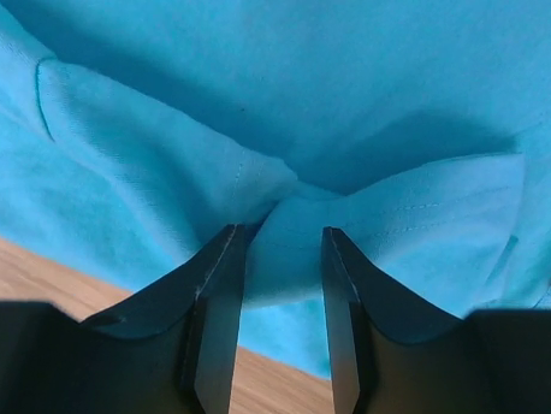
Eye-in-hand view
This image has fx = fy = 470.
> How far does the point at <437, 146> lie from the point of view of this shot? No need to be exact.
~0.16 m
> Roughly how much farther back than the point at <395, 314> is the point at <470, 19>? No need to be exact.
~0.06 m
> Where along the depth axis is the point at <206, 196>, counting from the camera? No need to be exact.
~0.16 m
